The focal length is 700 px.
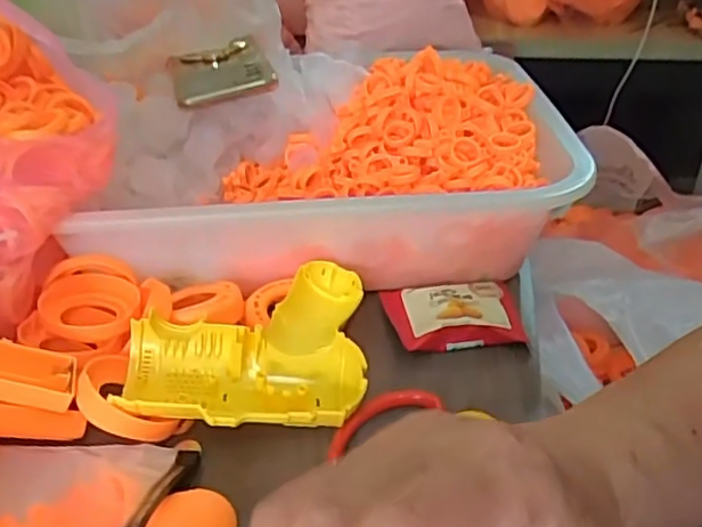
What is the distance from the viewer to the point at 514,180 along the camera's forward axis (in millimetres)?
477

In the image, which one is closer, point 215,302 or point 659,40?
point 215,302

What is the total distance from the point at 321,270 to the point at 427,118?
15.4 centimetres

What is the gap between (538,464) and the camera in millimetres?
169

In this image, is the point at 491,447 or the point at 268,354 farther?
the point at 268,354

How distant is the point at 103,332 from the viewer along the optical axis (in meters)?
0.41

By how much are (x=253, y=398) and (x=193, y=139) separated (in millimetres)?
247

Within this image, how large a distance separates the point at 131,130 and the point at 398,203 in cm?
23.4

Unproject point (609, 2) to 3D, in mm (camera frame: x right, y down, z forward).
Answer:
(349, -352, 957)

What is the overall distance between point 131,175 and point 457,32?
50.4cm

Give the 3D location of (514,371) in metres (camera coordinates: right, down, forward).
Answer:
(0.100, 0.066, 0.429)

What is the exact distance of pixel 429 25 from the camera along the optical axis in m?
0.82

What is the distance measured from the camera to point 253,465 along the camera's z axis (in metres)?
0.37

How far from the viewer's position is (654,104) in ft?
3.80

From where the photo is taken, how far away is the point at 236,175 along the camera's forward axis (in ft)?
1.84

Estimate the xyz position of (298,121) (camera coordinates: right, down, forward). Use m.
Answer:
(-0.043, -0.115, 0.570)

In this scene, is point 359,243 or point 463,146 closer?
point 359,243

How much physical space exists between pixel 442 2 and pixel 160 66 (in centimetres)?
34.6

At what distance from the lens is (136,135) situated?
1.750ft

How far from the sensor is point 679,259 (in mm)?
819

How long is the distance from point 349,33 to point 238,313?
0.48 metres

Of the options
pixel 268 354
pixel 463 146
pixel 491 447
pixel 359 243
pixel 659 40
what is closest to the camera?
pixel 491 447

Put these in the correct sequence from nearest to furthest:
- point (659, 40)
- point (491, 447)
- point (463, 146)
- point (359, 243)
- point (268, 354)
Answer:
point (491, 447)
point (268, 354)
point (359, 243)
point (463, 146)
point (659, 40)
